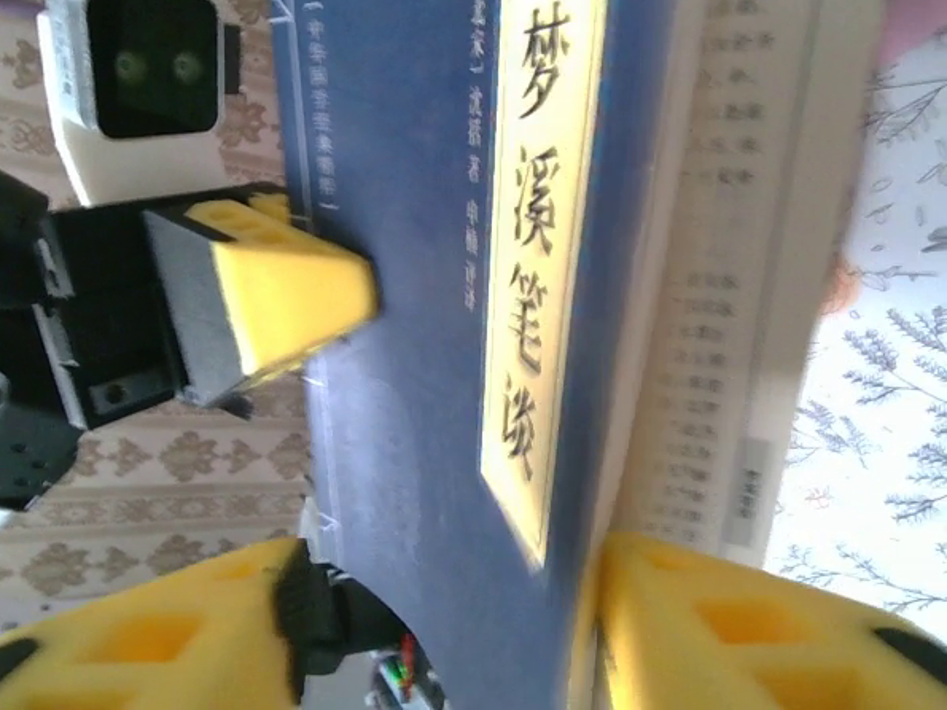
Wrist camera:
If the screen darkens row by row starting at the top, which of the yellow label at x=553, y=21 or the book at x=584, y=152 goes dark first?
The yellow label

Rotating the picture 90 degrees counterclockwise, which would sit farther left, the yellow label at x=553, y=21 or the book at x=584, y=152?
The yellow label

